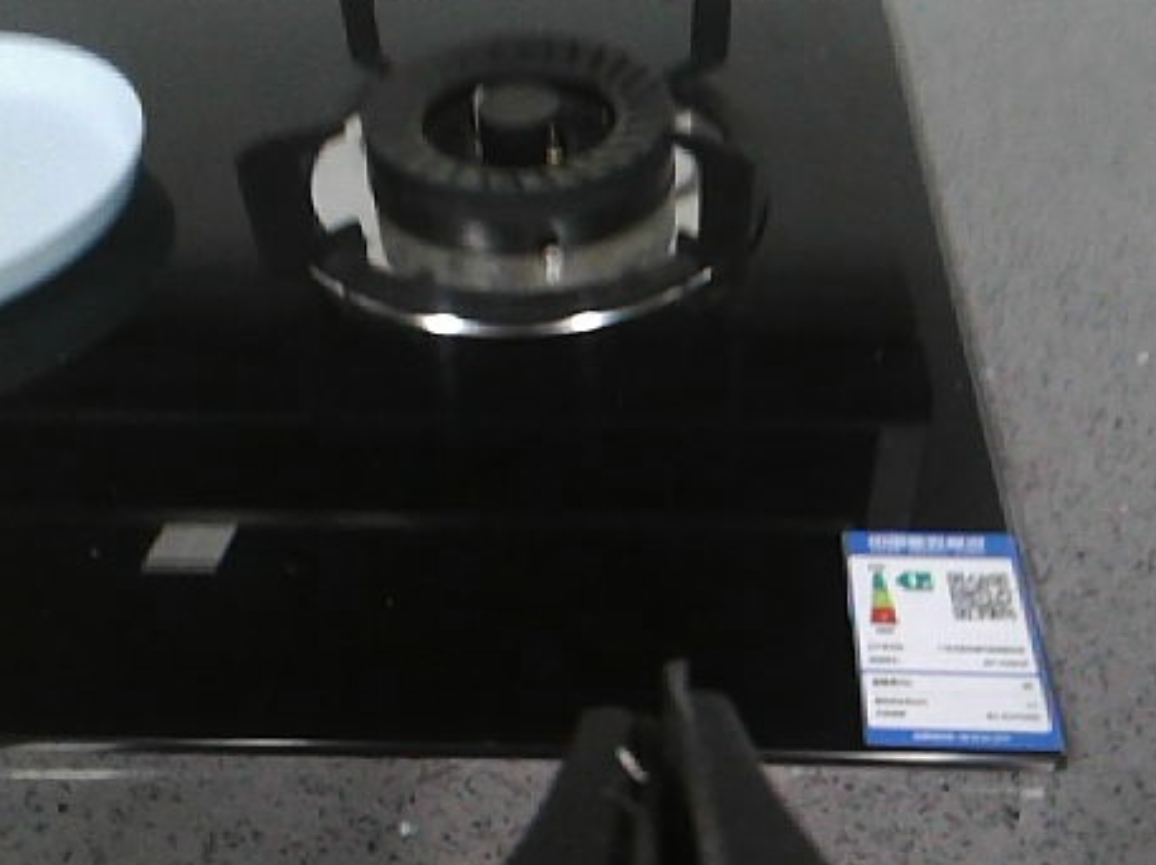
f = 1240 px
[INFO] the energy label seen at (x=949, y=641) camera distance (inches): 12.3
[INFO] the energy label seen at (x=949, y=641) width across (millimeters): 47
